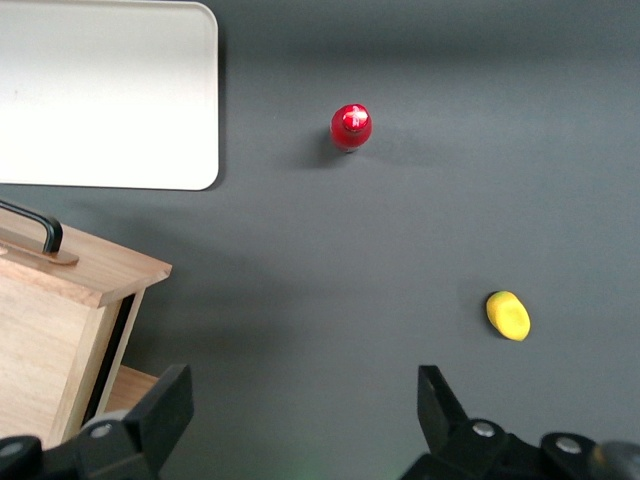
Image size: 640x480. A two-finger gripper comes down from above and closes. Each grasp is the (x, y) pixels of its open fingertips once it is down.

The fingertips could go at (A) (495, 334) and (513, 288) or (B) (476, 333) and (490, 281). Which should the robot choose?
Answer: A

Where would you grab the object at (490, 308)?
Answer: [[488, 331], [521, 294]]

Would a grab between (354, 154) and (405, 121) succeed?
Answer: No

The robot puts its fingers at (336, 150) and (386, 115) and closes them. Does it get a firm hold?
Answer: Yes

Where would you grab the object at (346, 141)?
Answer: [[331, 114], [373, 138]]

